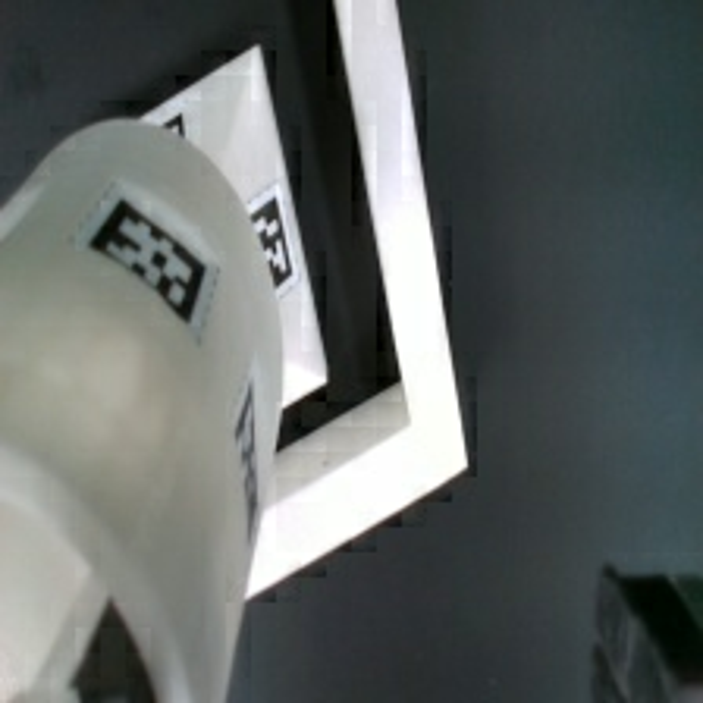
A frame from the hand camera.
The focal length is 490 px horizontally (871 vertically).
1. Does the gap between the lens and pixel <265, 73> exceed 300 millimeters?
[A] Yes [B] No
B
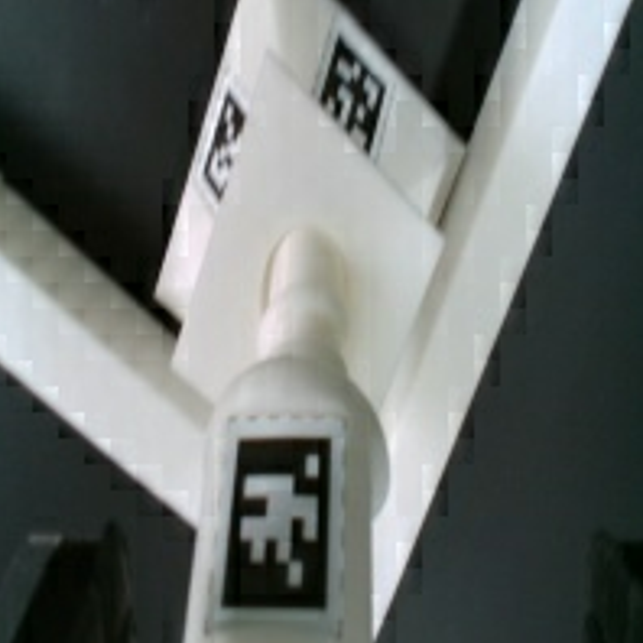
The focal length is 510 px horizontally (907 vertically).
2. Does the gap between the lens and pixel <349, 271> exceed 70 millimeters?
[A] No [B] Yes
B
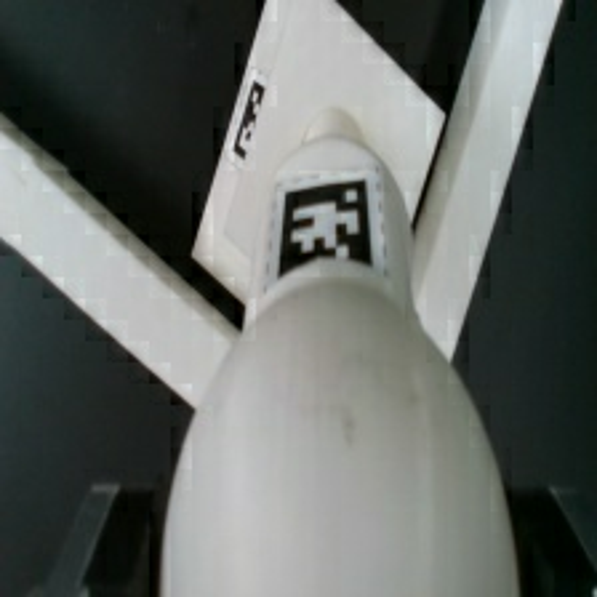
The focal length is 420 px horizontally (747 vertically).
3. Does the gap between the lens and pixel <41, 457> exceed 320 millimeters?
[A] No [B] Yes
A
